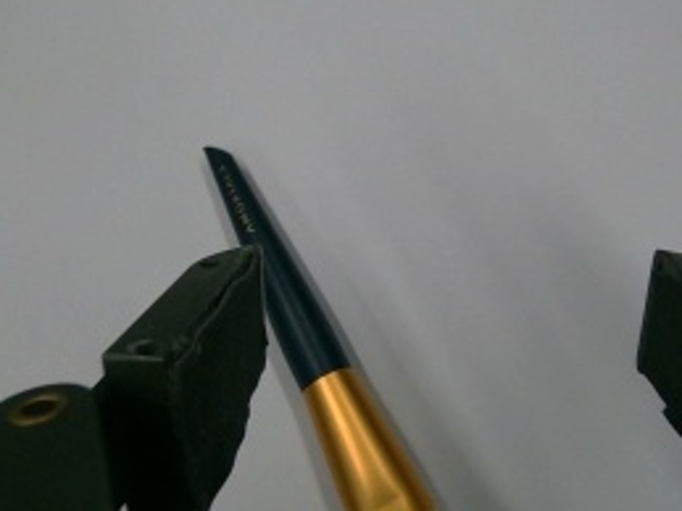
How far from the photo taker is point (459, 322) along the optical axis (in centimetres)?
18.9

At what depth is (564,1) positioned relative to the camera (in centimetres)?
24.9

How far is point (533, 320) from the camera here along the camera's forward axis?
0.616 ft

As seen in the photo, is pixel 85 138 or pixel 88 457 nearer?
pixel 88 457

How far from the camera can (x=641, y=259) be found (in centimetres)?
19.4

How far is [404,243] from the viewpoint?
7.96 inches

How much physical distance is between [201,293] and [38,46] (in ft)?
0.714

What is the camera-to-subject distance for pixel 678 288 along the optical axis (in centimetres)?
8.5

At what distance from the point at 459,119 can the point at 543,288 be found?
7.6 centimetres

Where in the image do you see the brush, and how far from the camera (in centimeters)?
(298, 320), 18.3 centimeters

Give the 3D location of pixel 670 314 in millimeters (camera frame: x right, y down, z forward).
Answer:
(53, 10, 87)

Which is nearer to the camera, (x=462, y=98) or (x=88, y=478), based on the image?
(x=88, y=478)

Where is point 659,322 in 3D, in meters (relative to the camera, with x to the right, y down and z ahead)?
(0.053, 0.011, 0.090)

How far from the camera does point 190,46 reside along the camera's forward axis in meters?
0.246

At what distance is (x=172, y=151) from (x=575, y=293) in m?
0.157

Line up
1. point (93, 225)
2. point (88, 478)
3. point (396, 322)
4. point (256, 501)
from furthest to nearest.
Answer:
point (93, 225) > point (396, 322) > point (256, 501) > point (88, 478)

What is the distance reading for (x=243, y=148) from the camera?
8.78 inches

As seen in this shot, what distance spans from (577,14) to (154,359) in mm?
250
